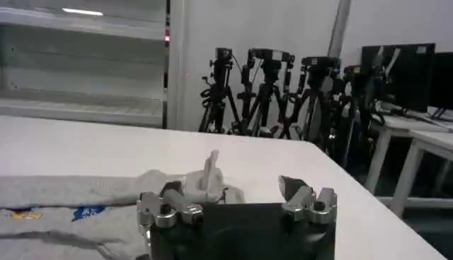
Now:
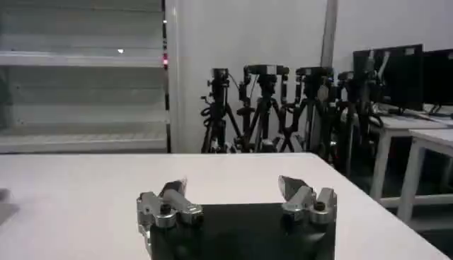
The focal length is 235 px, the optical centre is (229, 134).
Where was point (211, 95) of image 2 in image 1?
[212, 75]
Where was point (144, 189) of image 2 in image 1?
[131, 161]
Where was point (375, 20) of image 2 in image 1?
[389, 15]
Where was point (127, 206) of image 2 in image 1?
[111, 176]
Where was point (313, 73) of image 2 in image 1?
[319, 63]
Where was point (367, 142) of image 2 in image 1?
[366, 139]
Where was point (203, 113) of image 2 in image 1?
[203, 94]
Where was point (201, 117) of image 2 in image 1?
[200, 98]
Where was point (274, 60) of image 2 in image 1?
[281, 47]
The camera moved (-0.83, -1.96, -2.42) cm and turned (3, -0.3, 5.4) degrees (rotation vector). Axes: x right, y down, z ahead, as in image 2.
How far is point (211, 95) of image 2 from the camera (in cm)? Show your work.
Same point in image 1: (212, 75)
Lens distortion: small
With the camera's turn undone = (212, 75) rotated by (-3, 0.3, -5.4) degrees = (209, 90)
Parallax in y = 90 − 95 = -5 px, too small to triangulate
Estimated depth ≈ 123.9 cm
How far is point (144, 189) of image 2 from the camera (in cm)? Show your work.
Same point in image 1: (131, 161)
Lens distortion: small
With the camera's turn undone = (131, 161) rotated by (-3, 0.3, -5.4) degrees = (135, 183)
Parallax in x = 135 − 144 = -9 px, too small to triangulate
Estimated depth ≈ 49.9 cm
